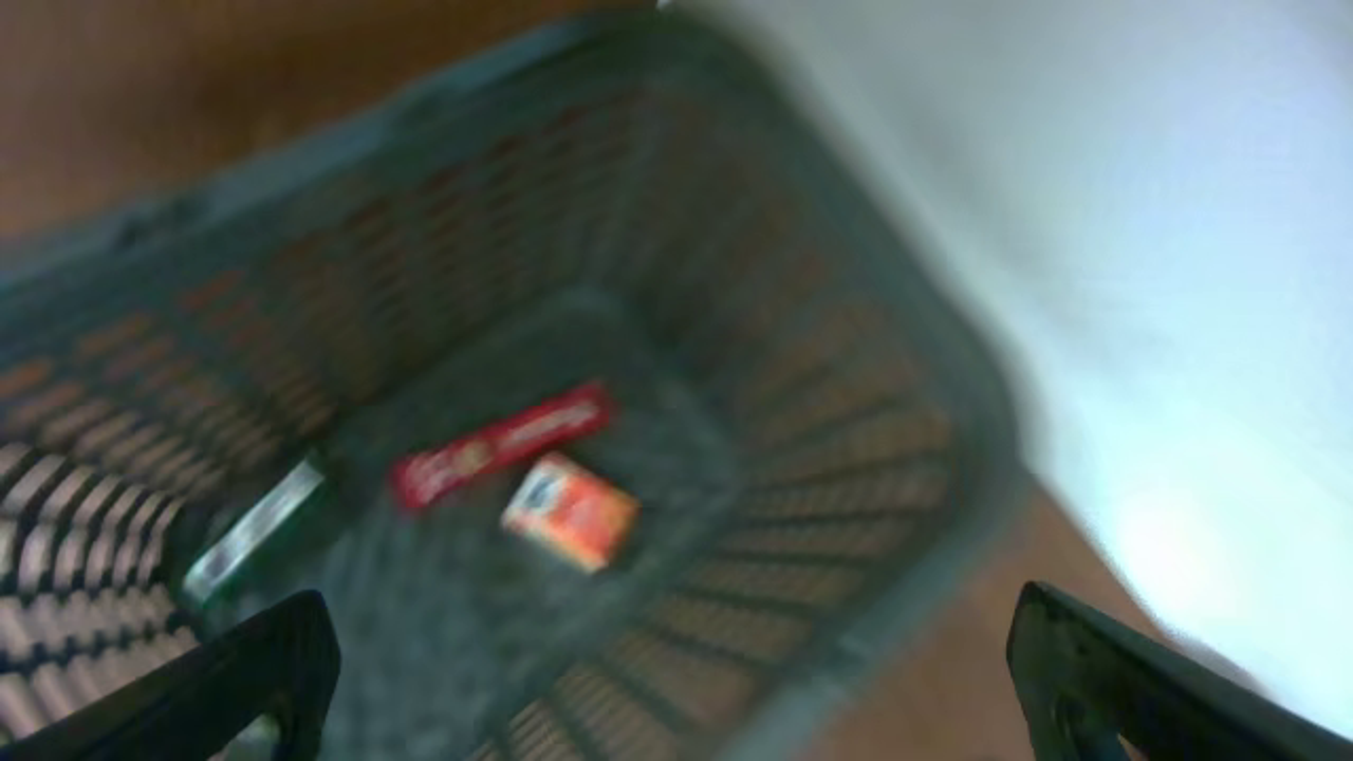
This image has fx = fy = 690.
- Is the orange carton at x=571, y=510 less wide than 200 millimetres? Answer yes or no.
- Yes
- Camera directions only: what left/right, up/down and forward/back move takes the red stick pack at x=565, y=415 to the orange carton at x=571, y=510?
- 11 millimetres to the right, 63 millimetres down, 39 millimetres back
